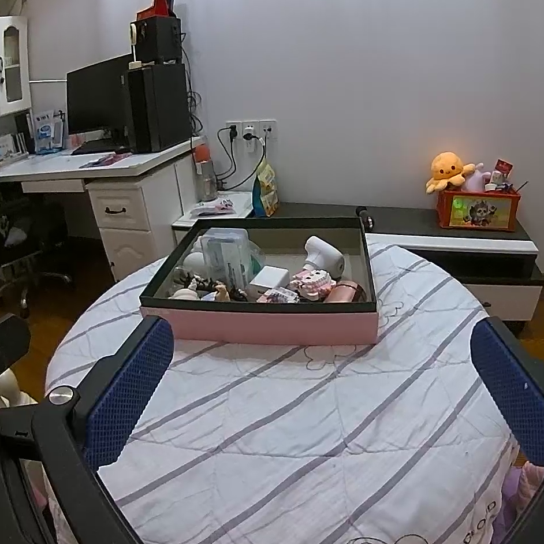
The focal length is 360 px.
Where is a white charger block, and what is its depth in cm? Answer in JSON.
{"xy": [269, 278], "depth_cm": 47.1}
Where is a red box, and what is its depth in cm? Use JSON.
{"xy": [491, 210], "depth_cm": 129.3}
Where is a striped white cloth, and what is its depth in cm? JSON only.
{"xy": [260, 460], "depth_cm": 24.6}
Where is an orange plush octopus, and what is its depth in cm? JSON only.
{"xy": [449, 171], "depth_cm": 131.2}
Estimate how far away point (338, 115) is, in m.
1.481
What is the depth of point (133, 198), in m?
1.204
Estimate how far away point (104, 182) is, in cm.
119.8
